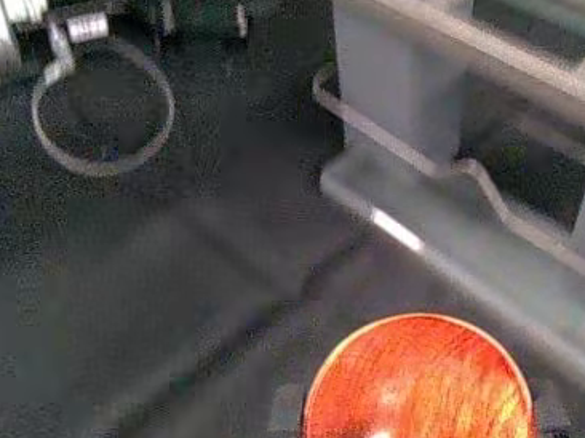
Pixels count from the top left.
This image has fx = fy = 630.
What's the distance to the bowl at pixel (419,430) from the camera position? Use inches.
6.5

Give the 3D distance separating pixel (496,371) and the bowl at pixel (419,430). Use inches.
1.0

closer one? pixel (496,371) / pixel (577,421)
pixel (496,371)

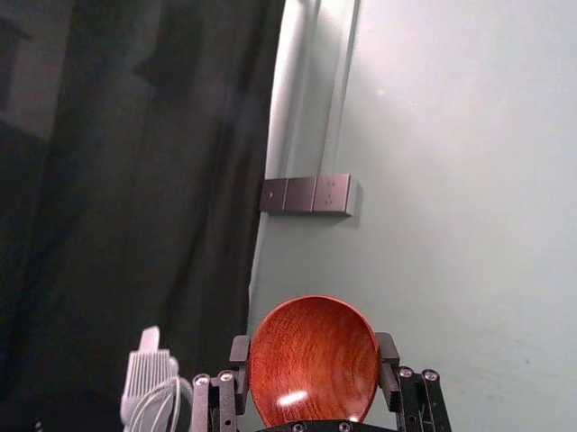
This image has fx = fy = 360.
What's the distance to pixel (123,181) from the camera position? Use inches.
31.1

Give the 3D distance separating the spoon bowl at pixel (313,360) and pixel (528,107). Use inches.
26.3

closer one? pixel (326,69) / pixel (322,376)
pixel (322,376)

